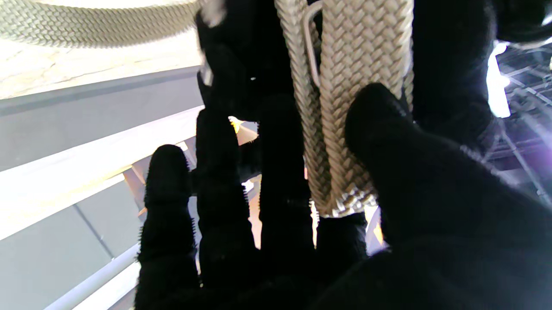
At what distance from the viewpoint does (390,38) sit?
0.08 metres

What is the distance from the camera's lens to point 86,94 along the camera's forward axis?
0.35 m

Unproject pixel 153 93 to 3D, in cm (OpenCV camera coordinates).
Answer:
(-21.9, -11.0, 42.1)

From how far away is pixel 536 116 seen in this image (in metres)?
3.36

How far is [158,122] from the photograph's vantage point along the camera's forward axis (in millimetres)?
408

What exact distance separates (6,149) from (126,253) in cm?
18.6

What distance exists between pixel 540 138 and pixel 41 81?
4.82m

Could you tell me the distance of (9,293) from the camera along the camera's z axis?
0.23 m

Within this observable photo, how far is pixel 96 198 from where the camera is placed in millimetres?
312

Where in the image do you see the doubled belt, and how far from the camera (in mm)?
(335,115), 87 mm

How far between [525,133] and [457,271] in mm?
4876

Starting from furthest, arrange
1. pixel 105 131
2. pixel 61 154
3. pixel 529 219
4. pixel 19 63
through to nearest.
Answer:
pixel 105 131
pixel 61 154
pixel 19 63
pixel 529 219

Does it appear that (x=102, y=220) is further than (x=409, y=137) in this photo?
Yes

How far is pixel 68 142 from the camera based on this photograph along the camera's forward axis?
1.030ft

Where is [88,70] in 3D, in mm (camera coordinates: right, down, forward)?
(-255, -114, 316)

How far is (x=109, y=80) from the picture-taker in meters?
0.38

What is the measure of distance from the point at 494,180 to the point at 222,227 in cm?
8.4
